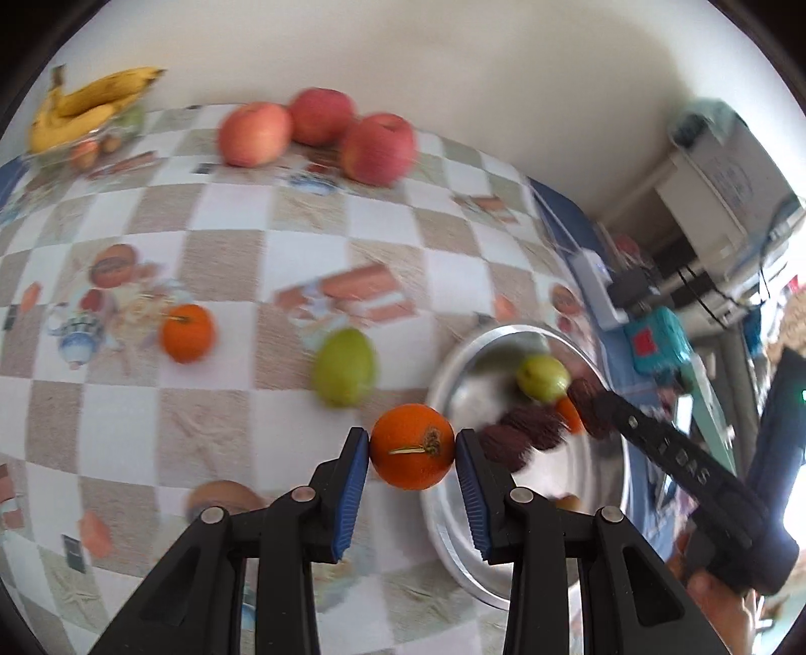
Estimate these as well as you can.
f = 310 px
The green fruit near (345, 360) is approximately 1.4 inches in width.
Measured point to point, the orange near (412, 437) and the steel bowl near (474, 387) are 5.2 inches apart.
